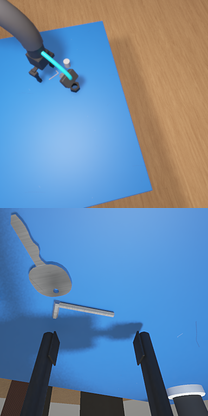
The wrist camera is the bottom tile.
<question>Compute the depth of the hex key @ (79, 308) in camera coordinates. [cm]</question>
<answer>11.0 cm</answer>
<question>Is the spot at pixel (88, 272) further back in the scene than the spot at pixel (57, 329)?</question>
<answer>no</answer>
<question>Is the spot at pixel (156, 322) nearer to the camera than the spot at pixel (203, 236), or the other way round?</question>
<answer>the spot at pixel (203, 236)</answer>
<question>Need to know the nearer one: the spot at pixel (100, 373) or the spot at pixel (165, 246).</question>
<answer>the spot at pixel (165, 246)</answer>
